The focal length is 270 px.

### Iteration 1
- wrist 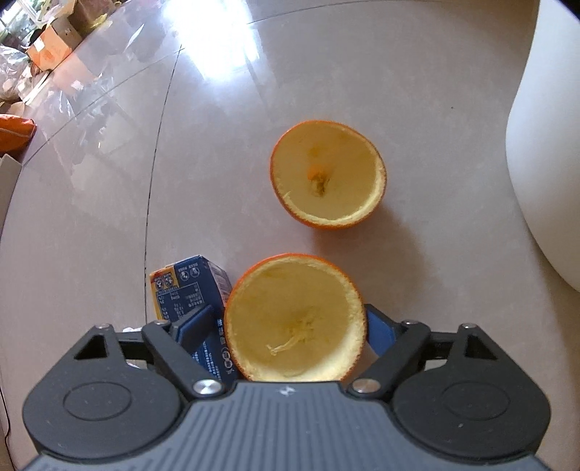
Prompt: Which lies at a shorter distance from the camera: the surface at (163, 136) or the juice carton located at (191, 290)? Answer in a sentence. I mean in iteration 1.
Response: Checking the surface at (163, 136) against the juice carton located at (191, 290), the one with less depth is the juice carton located at (191, 290).

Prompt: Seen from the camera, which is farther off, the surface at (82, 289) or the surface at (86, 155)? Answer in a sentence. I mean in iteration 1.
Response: Out of the surface at (82, 289) and the surface at (86, 155), the one further from the camera is the surface at (86, 155).


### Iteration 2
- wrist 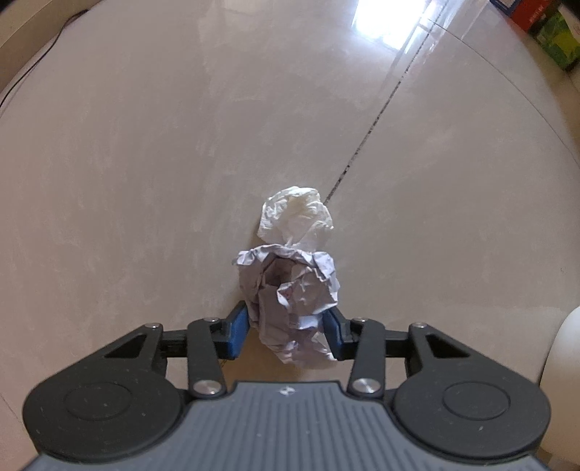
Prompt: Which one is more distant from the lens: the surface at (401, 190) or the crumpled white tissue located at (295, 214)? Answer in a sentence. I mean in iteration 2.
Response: Of the surface at (401, 190) and the crumpled white tissue located at (295, 214), the more distant from the viewpoint is the surface at (401, 190).

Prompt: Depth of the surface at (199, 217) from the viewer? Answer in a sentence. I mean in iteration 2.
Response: The distance from the camera to the surface at (199, 217) is 7.2 inches.

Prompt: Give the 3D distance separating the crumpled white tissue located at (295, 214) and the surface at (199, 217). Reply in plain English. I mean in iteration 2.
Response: Straight-line distance, the crumpled white tissue located at (295, 214) to the surface at (199, 217): 2.7 inches.

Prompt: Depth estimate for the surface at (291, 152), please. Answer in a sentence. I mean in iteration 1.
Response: The surface at (291, 152) appears at a camera distance of 6.5 inches.

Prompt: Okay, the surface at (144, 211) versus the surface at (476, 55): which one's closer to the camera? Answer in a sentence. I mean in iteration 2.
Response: Of the surface at (144, 211) and the surface at (476, 55), the lower depth value goes to the surface at (144, 211).

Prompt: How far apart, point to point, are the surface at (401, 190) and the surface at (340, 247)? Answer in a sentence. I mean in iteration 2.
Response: As the crow flies, the surface at (401, 190) to the surface at (340, 247) is 3.0 inches.

